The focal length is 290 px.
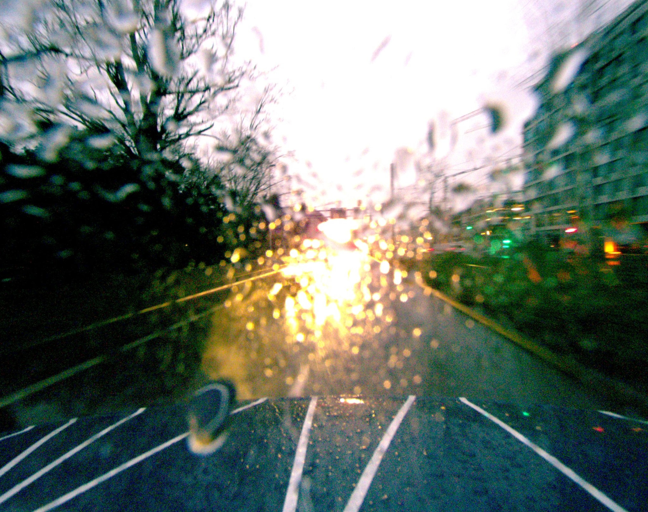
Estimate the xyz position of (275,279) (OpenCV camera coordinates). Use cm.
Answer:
(-407, 195, 2383)

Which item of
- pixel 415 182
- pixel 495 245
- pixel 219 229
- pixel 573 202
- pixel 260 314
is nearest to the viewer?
pixel 260 314

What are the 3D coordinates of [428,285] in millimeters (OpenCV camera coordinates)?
(3777, 1063, 10644)

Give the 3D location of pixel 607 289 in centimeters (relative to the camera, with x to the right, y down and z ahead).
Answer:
(849, 101, 894)

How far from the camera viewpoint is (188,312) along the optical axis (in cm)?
1120

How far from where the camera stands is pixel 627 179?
39.0m

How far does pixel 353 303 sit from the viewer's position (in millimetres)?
8606

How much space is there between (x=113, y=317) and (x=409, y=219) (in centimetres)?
2254

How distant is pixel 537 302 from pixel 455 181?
9.16 metres

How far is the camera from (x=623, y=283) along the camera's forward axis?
33.5ft

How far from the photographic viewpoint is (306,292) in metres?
11.6

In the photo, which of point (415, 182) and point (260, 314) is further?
point (415, 182)

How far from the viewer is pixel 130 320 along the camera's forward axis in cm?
719

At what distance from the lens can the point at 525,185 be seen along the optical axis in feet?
215

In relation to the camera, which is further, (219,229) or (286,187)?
(286,187)

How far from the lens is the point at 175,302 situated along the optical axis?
377 inches

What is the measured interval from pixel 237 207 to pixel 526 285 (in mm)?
19390

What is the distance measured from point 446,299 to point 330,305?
317 cm

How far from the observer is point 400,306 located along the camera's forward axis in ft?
26.0

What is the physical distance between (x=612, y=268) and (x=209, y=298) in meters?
21.6

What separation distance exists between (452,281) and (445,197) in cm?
609

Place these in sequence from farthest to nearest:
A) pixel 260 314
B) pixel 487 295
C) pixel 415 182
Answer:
1. pixel 415 182
2. pixel 487 295
3. pixel 260 314

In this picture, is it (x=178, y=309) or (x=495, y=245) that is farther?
(x=495, y=245)
